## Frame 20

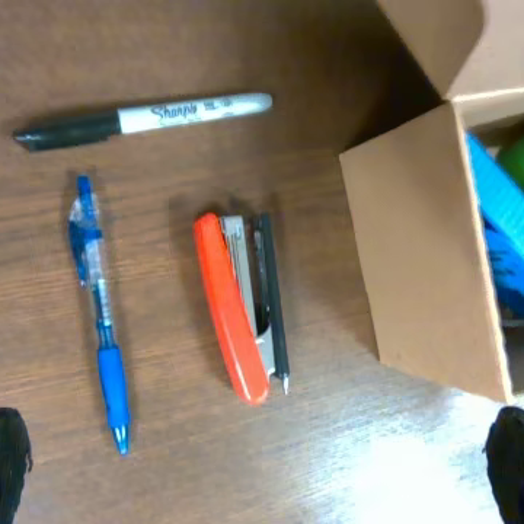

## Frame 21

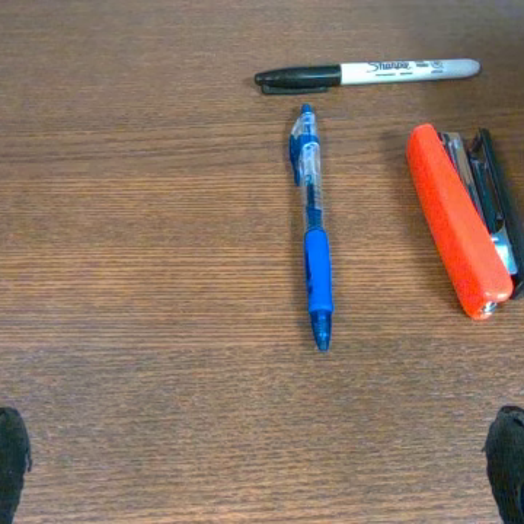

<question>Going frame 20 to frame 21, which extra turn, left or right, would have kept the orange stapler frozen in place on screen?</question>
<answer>right</answer>
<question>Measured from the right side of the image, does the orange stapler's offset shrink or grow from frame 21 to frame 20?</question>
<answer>grow</answer>
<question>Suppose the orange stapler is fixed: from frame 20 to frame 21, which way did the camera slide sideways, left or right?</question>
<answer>left</answer>
